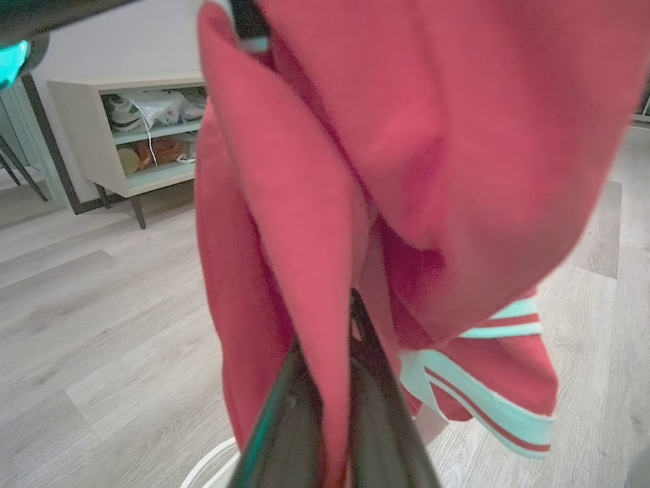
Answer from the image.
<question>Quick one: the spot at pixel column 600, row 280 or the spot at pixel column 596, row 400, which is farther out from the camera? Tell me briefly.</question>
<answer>My answer is the spot at pixel column 600, row 280.</answer>
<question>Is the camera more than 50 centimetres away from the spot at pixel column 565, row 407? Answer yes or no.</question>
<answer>yes</answer>
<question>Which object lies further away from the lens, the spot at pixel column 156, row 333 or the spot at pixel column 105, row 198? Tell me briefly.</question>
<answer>The spot at pixel column 105, row 198, by depth.</answer>
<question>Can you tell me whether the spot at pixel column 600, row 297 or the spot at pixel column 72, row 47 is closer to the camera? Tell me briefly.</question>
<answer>The spot at pixel column 600, row 297, by the look of it.</answer>
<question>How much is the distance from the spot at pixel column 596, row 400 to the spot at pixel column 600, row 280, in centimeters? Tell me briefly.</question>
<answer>Best guess: 53.2 centimetres.</answer>
